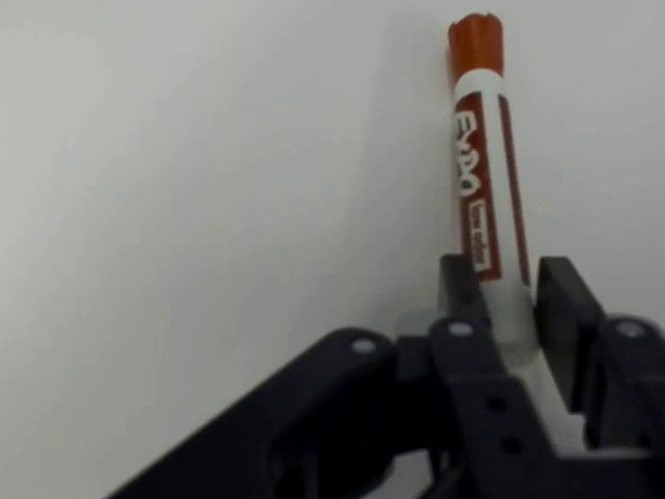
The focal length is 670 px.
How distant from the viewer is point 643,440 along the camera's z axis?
3.89 inches

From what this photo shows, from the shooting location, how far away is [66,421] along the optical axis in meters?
0.149

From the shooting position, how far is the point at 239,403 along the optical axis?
0.107 metres

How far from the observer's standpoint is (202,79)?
194 mm

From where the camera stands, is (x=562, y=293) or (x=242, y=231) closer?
(x=562, y=293)

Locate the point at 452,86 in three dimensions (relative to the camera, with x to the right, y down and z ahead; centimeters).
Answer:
(4.0, -5.4, 21.9)

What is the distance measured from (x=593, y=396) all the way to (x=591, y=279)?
89 mm

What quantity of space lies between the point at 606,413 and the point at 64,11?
171mm

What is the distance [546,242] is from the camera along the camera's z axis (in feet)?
0.684

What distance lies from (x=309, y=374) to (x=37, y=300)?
7.7 cm

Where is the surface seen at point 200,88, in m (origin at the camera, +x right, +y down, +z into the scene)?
(-0.037, -0.046, 0.193)

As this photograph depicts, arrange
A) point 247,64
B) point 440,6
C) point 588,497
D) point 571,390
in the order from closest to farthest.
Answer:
point 588,497
point 571,390
point 247,64
point 440,6

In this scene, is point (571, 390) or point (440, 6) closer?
point (571, 390)

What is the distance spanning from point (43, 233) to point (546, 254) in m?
0.142

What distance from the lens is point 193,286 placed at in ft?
0.555

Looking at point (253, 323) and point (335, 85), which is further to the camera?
point (335, 85)

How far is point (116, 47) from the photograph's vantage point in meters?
0.190

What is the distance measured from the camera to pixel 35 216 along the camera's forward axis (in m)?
0.164

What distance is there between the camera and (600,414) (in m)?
0.125

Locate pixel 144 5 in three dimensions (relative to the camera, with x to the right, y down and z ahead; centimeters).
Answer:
(-5.5, -7.1, 19.9)

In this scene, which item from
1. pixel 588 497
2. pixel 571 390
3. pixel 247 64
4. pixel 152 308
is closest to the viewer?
pixel 588 497

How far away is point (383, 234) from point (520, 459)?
0.365 ft

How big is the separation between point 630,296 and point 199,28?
0.157 meters
